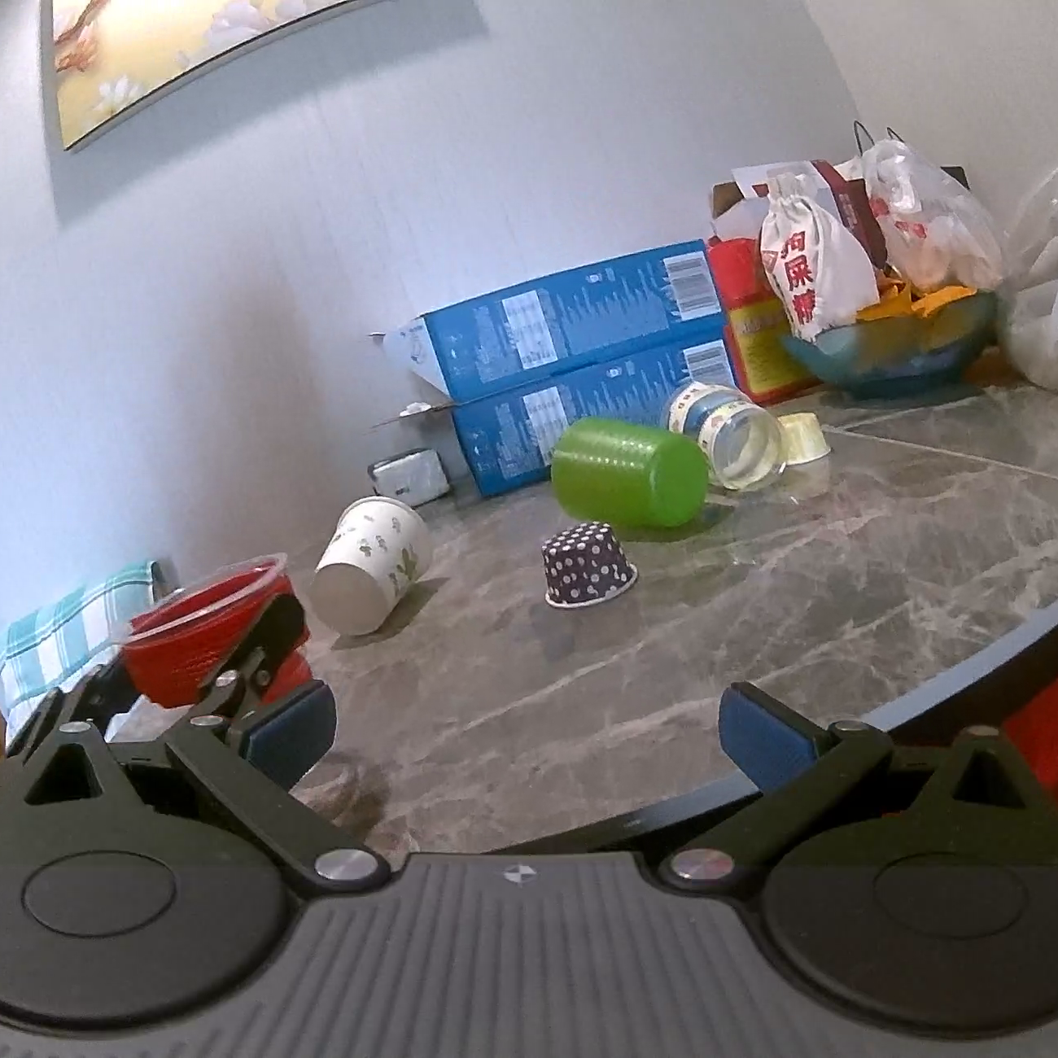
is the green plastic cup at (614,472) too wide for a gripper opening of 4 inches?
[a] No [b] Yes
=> [a]
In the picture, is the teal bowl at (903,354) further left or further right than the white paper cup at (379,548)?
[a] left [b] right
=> [b]
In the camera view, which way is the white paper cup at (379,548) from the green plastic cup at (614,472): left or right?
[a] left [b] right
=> [a]
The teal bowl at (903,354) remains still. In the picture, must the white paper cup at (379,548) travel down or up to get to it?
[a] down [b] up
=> [b]
